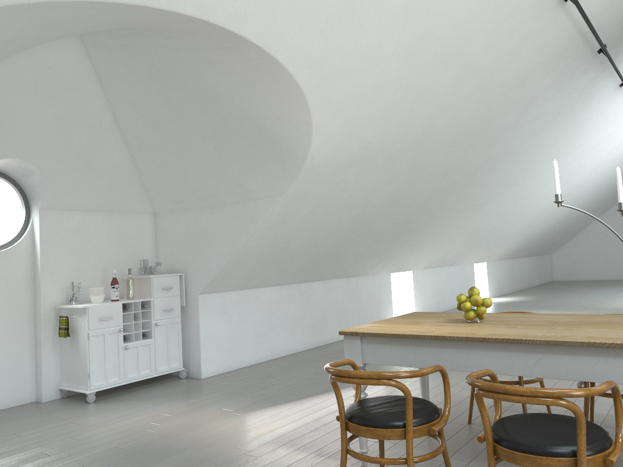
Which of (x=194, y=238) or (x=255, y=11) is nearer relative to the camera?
(x=255, y=11)

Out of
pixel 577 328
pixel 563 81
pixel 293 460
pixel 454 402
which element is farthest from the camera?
pixel 563 81

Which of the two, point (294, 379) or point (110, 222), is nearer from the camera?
point (294, 379)

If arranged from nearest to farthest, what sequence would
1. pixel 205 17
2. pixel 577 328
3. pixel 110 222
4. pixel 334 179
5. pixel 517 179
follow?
pixel 577 328
pixel 205 17
pixel 334 179
pixel 110 222
pixel 517 179

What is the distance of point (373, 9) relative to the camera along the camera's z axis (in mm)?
3845

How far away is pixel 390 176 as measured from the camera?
624 cm

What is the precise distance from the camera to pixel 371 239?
758 centimetres

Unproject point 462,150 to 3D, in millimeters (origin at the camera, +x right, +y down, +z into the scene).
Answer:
(1914, -847, 6827)

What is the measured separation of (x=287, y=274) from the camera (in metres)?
6.88

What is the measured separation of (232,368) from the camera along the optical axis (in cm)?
624

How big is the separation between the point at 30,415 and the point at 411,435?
382 centimetres

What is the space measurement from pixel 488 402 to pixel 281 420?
5.46ft

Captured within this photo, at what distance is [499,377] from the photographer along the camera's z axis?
5.17 metres

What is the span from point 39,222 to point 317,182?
2.78 meters

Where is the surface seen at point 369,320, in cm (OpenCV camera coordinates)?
(94, 168, 874)

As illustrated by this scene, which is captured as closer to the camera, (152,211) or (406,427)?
(406,427)

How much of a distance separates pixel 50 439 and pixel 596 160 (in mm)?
11078

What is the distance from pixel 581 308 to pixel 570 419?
8.96 meters

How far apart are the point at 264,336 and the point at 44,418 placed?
2715 mm

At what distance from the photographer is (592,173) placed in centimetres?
1204

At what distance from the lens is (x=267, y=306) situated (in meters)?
6.82

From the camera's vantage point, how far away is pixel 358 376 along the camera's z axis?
2.37 m

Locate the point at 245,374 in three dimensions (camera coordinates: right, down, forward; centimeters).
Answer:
(-73, 174, 595)
